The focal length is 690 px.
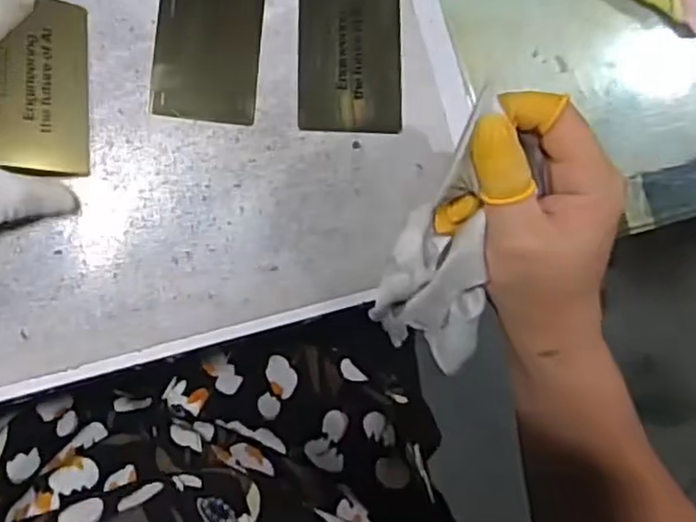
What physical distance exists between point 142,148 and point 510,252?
17.3 centimetres

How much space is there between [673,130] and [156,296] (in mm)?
286

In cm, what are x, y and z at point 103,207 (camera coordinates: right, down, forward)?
(-11.7, -2.5, 31.6)

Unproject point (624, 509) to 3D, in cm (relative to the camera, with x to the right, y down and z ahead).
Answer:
(11.5, 10.2, 34.8)

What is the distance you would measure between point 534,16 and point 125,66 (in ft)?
0.730

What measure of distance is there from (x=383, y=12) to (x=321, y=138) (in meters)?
0.076

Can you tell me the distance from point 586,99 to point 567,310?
5.27 inches

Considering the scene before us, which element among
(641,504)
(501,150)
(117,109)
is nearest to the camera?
(501,150)

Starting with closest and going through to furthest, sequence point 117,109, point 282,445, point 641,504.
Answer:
point 117,109
point 641,504
point 282,445

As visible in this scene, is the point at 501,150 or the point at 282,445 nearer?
the point at 501,150

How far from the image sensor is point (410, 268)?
34.4cm

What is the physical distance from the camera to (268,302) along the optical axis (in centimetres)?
33.7

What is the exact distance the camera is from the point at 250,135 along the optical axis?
33.5 cm

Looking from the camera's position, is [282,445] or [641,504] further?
[282,445]

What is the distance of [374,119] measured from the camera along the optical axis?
13.77 inches

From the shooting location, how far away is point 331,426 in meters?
0.446

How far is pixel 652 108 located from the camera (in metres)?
0.393

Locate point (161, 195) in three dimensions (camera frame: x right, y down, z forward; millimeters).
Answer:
(-91, -32, 322)

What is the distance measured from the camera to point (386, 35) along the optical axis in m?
0.352

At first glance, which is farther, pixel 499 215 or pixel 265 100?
pixel 265 100

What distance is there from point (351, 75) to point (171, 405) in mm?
209

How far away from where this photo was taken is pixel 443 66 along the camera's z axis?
360 millimetres

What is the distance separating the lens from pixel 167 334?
1.069 ft
